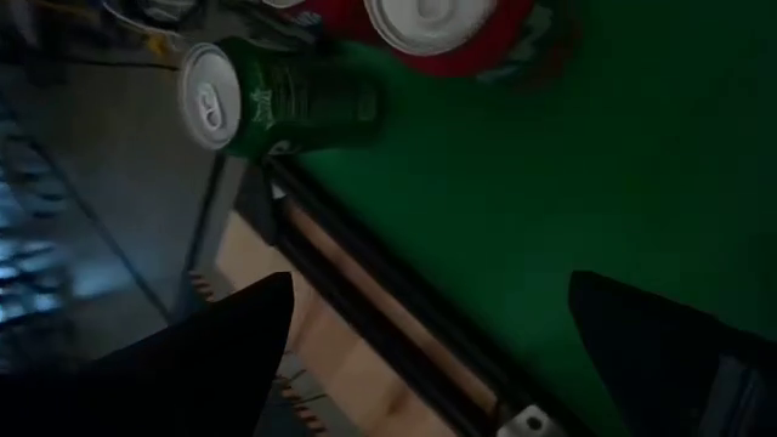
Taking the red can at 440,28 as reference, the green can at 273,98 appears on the left side in the photo.
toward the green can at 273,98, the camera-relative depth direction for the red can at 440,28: farther
